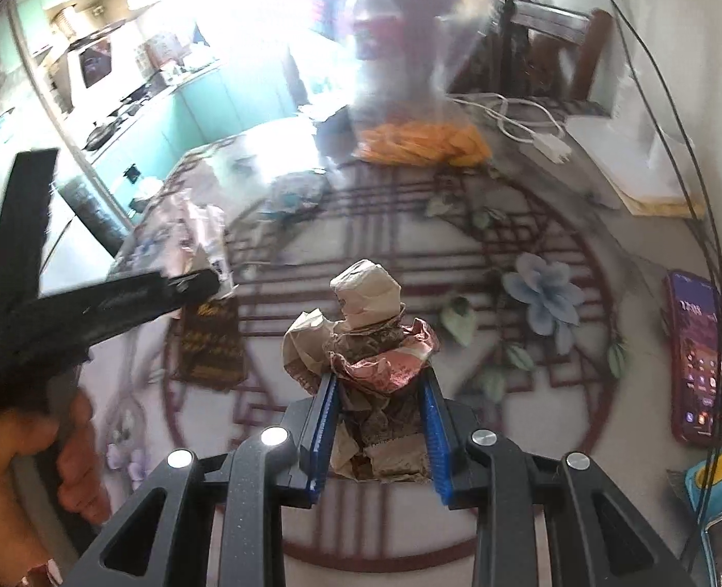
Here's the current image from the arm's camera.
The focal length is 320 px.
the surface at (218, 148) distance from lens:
0.561 m
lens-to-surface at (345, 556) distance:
0.155 m
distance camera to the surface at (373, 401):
0.108 m
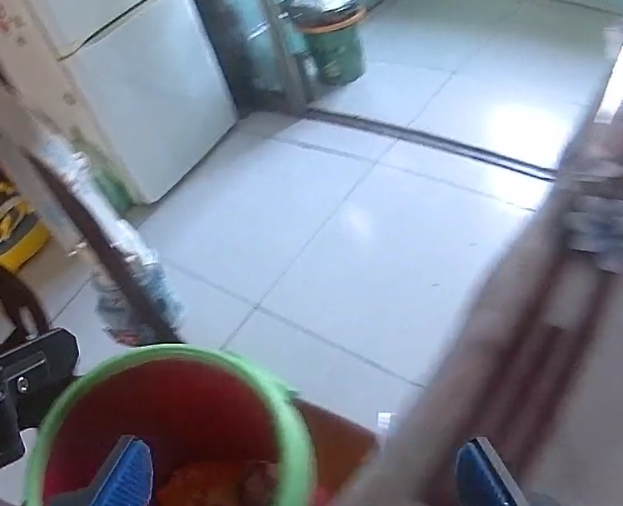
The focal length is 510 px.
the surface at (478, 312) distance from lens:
0.296 m
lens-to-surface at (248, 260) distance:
1.393 m
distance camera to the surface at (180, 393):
0.432 m
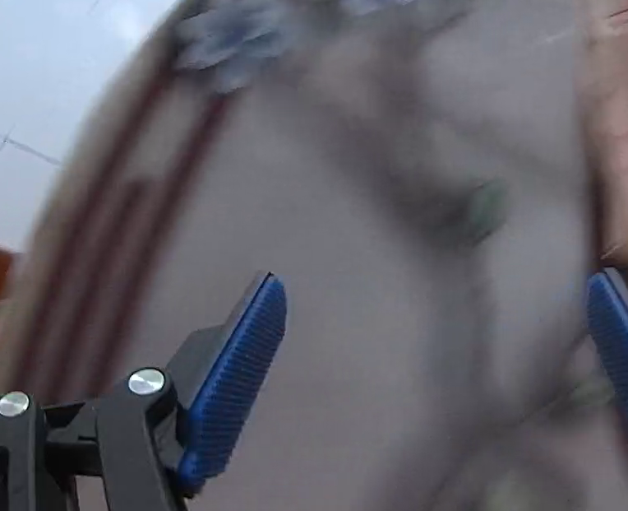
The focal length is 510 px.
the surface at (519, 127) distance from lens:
0.231 m
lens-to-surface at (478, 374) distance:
0.193 m
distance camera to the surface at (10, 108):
1.035 m
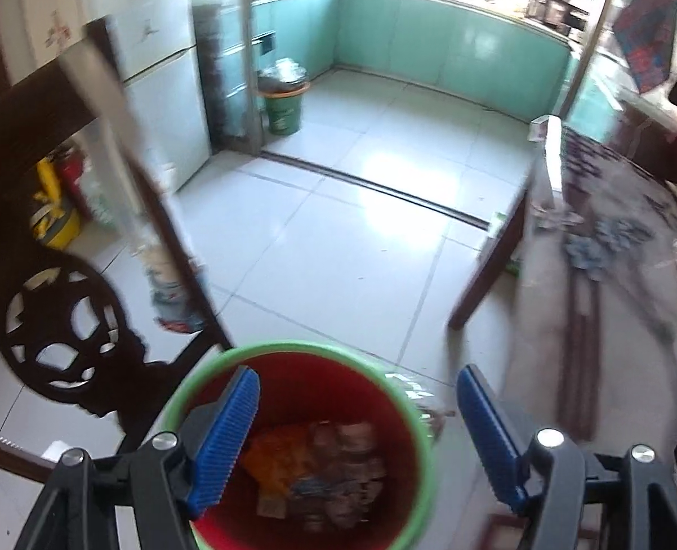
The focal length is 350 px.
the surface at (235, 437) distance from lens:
0.091 m
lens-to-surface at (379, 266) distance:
1.238 m
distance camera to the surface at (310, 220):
1.365 m
